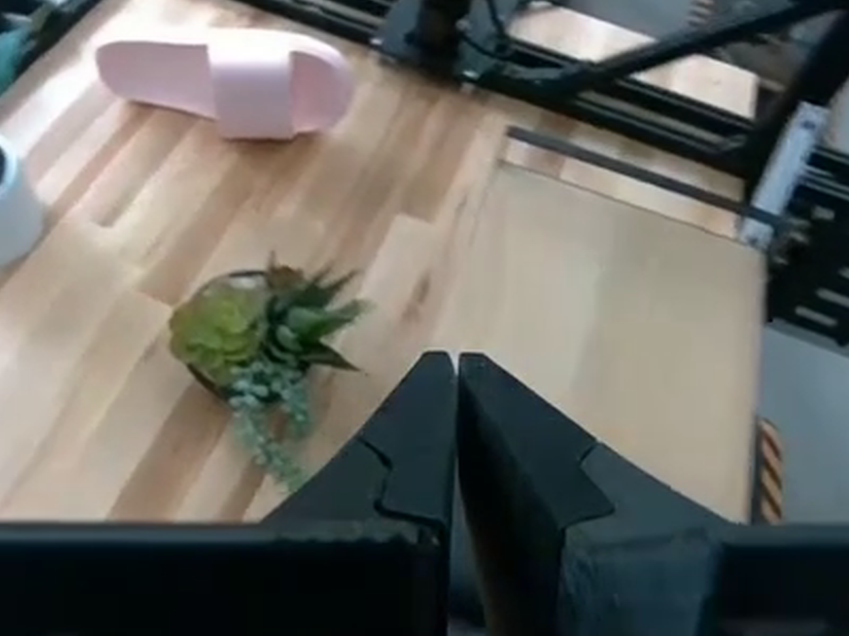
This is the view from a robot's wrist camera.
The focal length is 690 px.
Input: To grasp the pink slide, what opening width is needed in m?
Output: ~0.094 m
